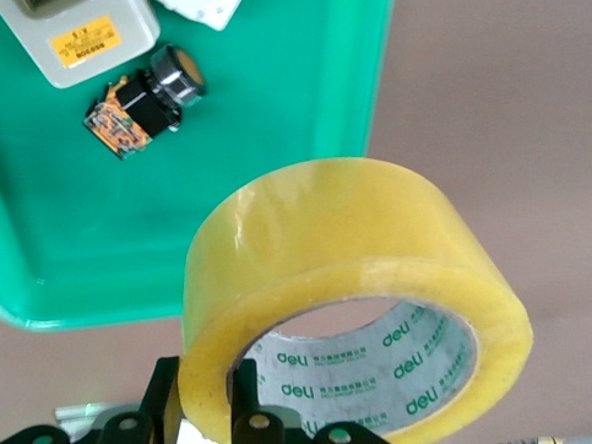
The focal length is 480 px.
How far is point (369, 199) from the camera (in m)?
0.131
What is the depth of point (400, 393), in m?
0.176
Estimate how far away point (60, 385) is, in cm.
45.8
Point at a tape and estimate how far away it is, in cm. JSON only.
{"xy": [353, 233], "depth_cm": 12.2}
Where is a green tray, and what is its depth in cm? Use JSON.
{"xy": [74, 236], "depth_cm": 34.6}
